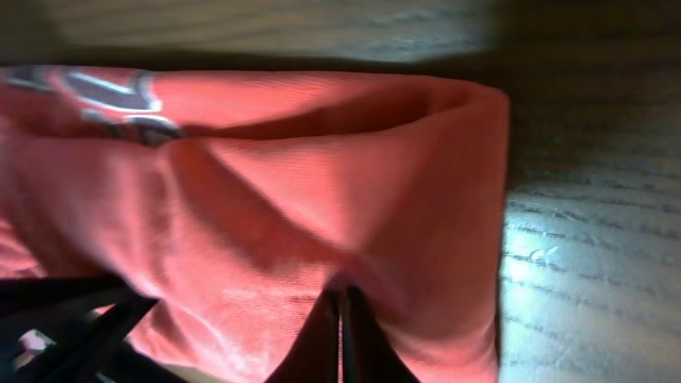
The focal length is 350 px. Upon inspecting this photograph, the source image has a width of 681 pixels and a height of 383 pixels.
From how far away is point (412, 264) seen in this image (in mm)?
92

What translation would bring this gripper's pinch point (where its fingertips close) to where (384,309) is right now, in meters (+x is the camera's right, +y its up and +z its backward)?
(0.014, 0.001, -0.003)

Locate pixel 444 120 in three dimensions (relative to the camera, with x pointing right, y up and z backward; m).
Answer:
(0.023, 0.015, -0.074)

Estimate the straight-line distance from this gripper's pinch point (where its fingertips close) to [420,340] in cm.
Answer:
2.5

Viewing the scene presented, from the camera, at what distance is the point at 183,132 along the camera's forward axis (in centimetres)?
11.7

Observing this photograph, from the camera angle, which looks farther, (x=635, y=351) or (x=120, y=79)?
(x=120, y=79)

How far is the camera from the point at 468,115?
72mm

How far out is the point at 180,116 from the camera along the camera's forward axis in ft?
0.371

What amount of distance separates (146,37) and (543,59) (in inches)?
4.17

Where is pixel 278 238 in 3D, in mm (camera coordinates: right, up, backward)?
(-19, -15, -110)

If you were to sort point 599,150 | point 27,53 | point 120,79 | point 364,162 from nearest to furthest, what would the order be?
point 599,150, point 364,162, point 120,79, point 27,53

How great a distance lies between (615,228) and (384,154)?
0.050 m

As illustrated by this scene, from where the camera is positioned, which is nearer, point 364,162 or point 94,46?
point 364,162

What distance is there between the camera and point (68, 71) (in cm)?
13.0

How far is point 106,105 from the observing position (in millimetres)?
129

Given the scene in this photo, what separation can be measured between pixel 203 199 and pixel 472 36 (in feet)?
0.307

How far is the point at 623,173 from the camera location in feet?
0.212

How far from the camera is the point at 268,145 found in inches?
3.91

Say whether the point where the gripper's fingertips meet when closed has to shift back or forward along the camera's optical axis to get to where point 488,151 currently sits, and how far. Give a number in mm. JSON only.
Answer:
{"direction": "back", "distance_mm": 21}

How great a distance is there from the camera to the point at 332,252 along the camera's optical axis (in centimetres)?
10.1

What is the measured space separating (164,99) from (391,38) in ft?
0.258

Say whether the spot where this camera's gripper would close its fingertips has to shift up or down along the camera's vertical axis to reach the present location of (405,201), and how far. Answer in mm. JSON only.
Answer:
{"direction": "up", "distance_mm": 32}

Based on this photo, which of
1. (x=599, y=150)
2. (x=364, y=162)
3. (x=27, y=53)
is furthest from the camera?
(x=27, y=53)

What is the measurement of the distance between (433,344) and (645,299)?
0.164 feet

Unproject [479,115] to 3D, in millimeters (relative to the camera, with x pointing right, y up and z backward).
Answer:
(29, 15, -71)

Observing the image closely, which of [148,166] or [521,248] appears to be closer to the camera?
[521,248]
